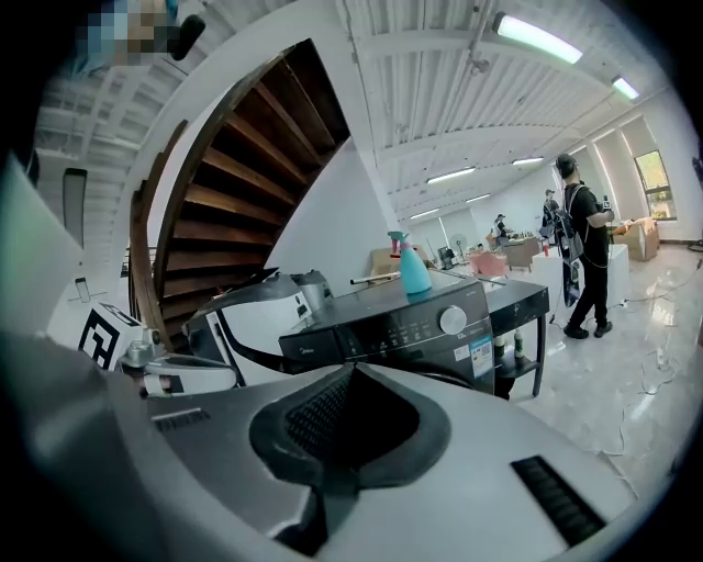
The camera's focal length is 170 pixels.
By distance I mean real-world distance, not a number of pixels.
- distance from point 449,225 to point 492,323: 649 cm
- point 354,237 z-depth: 183 cm
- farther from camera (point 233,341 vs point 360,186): Point 360,186
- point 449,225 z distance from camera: 582 cm
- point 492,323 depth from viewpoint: 68 cm
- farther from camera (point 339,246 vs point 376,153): Point 376,153
